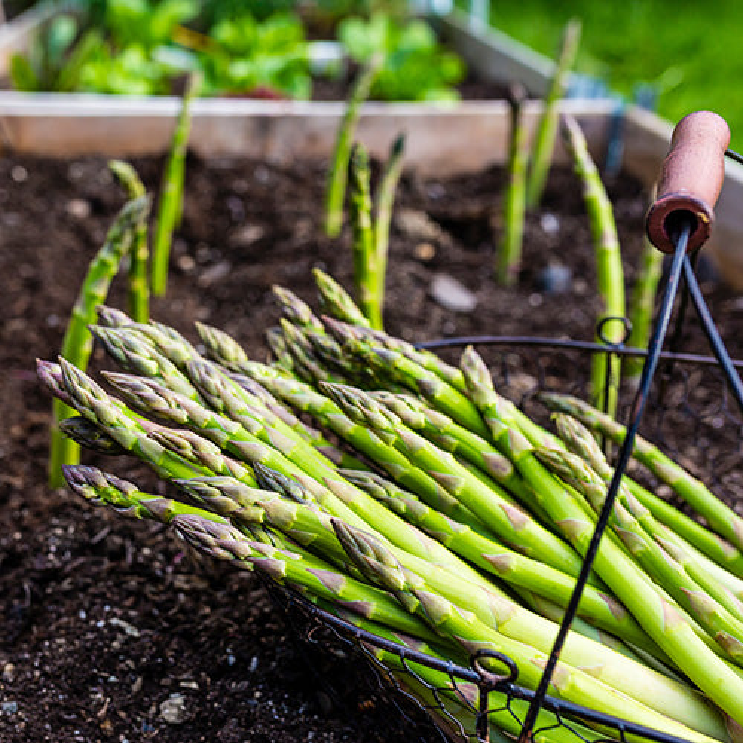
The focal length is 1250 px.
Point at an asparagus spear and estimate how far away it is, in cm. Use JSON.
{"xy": [269, 456], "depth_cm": 45.5}
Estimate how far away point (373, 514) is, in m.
0.453
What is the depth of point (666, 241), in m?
0.413
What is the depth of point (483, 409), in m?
0.476
